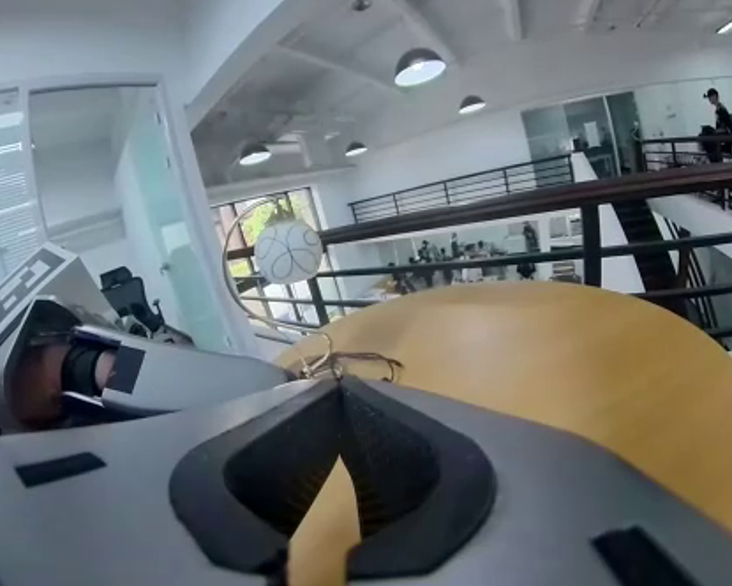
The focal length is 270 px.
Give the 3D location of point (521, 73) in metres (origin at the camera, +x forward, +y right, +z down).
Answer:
(3.640, 3.032, -3.915)

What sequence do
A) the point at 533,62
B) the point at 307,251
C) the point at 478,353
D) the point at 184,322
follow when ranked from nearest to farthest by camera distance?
the point at 307,251, the point at 478,353, the point at 184,322, the point at 533,62

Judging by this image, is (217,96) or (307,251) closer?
(307,251)

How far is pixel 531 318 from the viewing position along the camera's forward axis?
0.591 meters

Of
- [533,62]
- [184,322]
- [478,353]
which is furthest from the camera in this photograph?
[533,62]

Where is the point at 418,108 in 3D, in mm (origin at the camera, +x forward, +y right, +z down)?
(4815, 1208, -3838)

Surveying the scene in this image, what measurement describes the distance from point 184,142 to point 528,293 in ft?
7.132

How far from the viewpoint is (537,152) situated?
14.736ft

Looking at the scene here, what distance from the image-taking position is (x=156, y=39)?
108.8 centimetres

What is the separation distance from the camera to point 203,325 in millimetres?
2215

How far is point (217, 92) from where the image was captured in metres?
1.413

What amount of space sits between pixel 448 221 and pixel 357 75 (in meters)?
4.379

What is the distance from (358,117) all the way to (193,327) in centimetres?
516.0

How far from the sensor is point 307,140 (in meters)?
4.728

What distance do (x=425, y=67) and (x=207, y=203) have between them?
2.330 m

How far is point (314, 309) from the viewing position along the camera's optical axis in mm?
1693

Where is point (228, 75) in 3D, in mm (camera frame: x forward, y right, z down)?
(1256, -889, -1411)

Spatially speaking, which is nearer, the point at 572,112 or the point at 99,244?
the point at 99,244

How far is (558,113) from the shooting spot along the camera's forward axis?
3.930 meters

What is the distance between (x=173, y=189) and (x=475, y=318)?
208.4 cm

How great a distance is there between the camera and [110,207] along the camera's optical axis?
2869 millimetres

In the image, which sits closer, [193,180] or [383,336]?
[383,336]

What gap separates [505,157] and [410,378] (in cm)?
585.4
